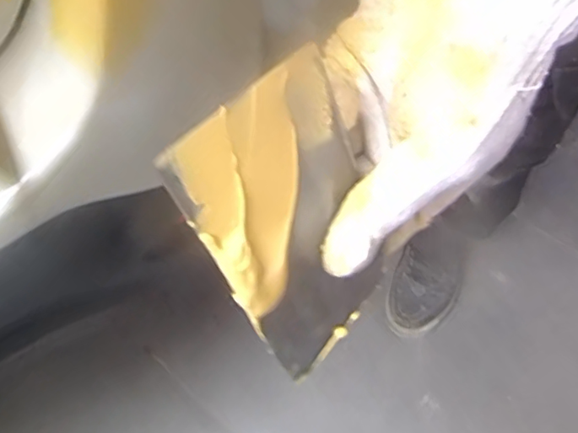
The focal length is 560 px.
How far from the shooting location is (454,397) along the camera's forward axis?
1.000 meters

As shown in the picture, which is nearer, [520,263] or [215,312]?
[215,312]

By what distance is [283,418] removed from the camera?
2.943ft

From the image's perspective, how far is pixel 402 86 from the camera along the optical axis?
21.7 cm

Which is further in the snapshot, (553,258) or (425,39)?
(553,258)

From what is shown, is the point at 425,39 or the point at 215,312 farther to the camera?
the point at 215,312

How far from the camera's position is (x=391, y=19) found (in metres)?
0.230

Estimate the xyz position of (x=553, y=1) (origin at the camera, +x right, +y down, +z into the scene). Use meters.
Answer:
(0.096, -0.078, 0.206)

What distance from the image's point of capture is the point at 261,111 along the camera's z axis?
0.197 metres

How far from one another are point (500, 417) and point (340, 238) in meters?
0.843

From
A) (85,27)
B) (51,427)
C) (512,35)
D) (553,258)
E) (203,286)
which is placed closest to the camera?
(512,35)

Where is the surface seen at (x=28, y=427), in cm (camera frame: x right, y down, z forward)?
(-41.7, 33.8, 90.4)

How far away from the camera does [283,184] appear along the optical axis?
0.708ft

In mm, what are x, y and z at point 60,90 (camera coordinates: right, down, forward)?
(-148, -81, 365)

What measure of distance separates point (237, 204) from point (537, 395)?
897mm

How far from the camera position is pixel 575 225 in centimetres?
116.3

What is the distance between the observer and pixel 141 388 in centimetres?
95.0

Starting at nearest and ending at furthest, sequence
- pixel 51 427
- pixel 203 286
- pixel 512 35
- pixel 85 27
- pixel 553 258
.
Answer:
pixel 512 35, pixel 85 27, pixel 51 427, pixel 203 286, pixel 553 258

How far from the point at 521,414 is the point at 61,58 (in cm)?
88.0

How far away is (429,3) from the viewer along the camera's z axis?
0.697 feet

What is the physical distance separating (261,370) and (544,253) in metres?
0.634

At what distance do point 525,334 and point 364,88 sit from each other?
0.935 metres

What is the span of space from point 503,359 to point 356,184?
0.907 m
